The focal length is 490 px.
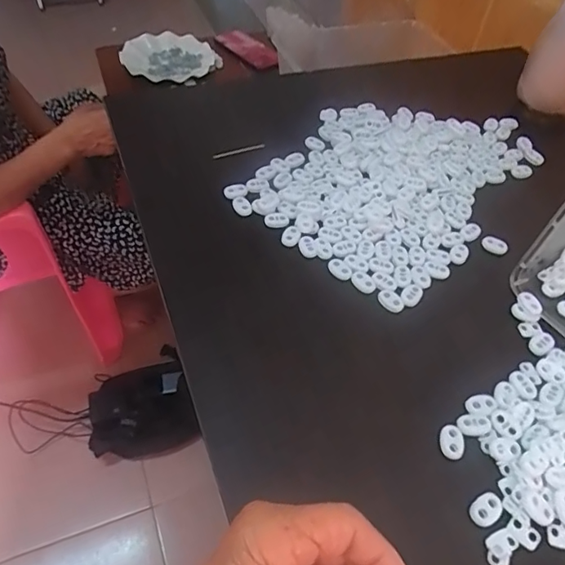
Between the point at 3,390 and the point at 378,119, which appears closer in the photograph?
the point at 378,119

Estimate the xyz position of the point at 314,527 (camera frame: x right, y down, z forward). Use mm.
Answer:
(14, 109, 220)

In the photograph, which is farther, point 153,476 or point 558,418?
point 153,476

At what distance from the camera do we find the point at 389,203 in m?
0.471

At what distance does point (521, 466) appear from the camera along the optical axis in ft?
1.055

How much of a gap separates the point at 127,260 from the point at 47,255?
0.456ft

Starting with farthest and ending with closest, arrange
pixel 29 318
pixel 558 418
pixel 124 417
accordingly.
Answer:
pixel 29 318, pixel 124 417, pixel 558 418

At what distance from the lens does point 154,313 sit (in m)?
1.220

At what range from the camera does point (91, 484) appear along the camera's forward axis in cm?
108.3

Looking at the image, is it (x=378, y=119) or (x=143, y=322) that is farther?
(x=143, y=322)

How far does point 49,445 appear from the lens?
105.8 centimetres

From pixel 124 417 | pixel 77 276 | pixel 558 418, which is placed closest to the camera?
pixel 558 418

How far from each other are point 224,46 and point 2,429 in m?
0.967

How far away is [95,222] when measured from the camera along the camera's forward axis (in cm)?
91.1

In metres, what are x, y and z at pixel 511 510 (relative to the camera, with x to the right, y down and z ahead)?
(0.144, 0.143, 0.310)

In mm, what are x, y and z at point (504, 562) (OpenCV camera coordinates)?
(131, 166, 293)

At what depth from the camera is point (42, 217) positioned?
877 millimetres

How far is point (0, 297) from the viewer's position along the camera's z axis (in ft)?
4.610

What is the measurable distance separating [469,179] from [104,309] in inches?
31.17

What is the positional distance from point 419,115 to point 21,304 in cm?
129.1

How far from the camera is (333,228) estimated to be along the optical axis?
452 mm

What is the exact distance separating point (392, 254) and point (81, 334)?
1.327m

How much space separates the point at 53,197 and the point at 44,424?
1.618ft
